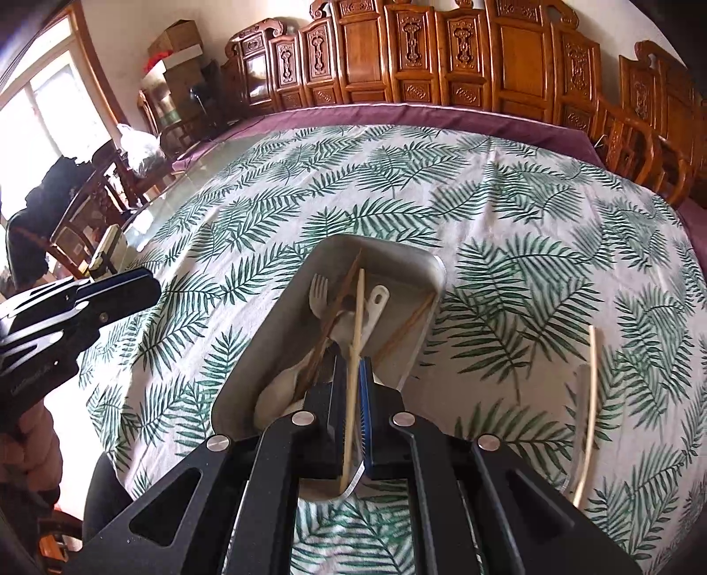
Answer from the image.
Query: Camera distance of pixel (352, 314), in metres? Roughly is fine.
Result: 0.25 m
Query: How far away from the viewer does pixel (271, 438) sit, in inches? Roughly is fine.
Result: 3 in
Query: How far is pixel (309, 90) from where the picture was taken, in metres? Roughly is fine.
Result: 1.12 m
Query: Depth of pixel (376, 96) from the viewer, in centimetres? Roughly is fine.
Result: 101 cm
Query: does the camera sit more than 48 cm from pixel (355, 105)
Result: Yes
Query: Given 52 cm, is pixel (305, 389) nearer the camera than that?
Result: Yes
